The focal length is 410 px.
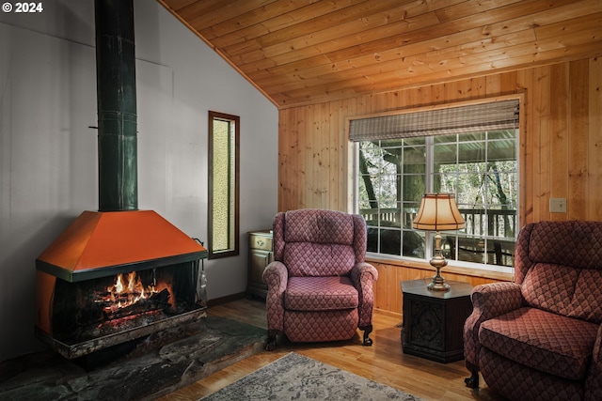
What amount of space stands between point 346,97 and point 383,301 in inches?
85.0

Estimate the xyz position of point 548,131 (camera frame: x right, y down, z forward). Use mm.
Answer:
(1948, -547, 3211)

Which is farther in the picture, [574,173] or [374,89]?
[374,89]

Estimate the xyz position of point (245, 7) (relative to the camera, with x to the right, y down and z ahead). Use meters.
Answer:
(-0.48, -1.66, 3.51)

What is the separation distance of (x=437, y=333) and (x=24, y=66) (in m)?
3.60

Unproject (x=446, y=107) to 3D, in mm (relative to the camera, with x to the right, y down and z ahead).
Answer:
(1311, -840, 3684)

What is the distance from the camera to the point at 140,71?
3.64 m

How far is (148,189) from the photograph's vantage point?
3.70 m

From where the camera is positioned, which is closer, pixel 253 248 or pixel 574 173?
pixel 574 173

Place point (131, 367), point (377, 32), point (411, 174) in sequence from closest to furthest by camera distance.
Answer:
1. point (131, 367)
2. point (377, 32)
3. point (411, 174)

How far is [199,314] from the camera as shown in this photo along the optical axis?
3203mm

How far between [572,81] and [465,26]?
923 mm

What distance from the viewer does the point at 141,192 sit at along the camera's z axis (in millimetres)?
3658

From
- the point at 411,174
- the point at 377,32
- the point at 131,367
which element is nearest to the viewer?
the point at 131,367

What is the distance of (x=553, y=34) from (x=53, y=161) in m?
3.81

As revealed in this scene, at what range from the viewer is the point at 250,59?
13.9ft

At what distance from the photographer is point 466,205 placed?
3.81m

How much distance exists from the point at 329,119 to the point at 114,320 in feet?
9.51

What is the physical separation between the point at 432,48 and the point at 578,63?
1.07m

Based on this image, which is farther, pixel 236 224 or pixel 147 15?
pixel 236 224

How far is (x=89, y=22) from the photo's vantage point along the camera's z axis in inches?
131

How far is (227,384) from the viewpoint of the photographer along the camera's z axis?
265 centimetres

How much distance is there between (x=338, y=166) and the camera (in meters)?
4.46
